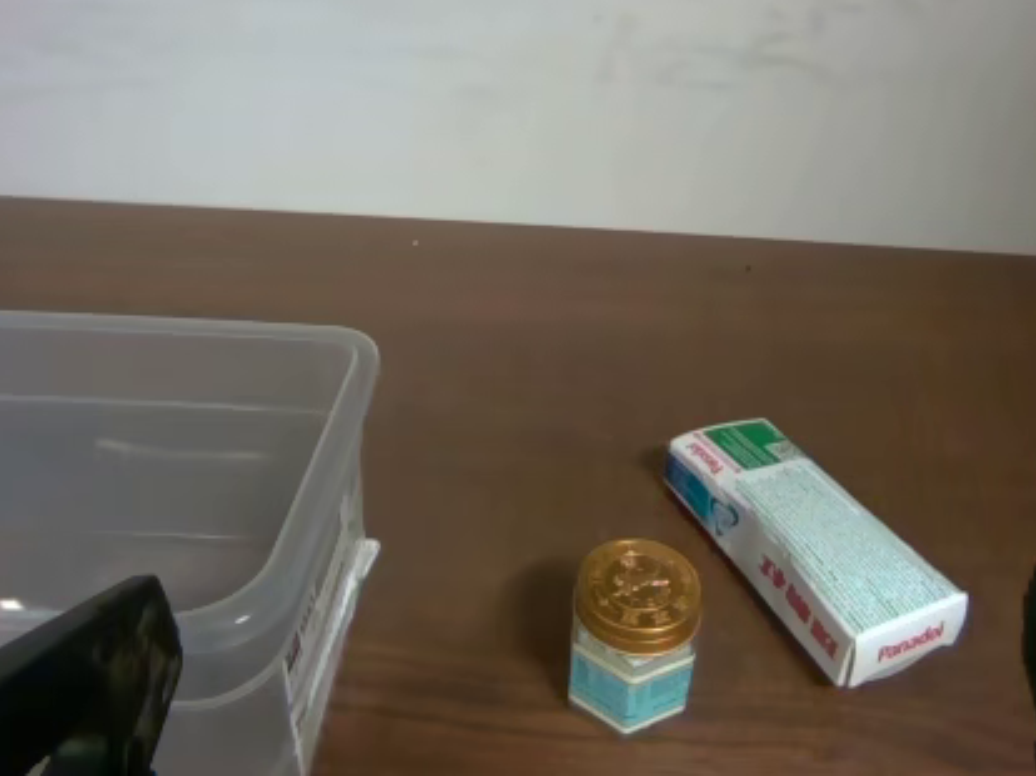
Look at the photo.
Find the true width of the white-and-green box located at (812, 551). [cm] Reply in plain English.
A grasp on the white-and-green box located at (812, 551) requires a jaw opening of about 5.3 cm.
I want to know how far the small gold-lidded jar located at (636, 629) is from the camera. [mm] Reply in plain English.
Along the camera's viewing axis, the small gold-lidded jar located at (636, 629) is 240 mm out.
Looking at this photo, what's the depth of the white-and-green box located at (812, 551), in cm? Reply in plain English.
The z-distance from the camera to the white-and-green box located at (812, 551) is 29.5 cm.
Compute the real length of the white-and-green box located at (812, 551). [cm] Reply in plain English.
In real life, the white-and-green box located at (812, 551) is about 12.5 cm long.
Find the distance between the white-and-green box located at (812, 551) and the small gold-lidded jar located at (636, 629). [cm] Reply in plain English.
The white-and-green box located at (812, 551) and the small gold-lidded jar located at (636, 629) sit about 8.8 cm from each other.
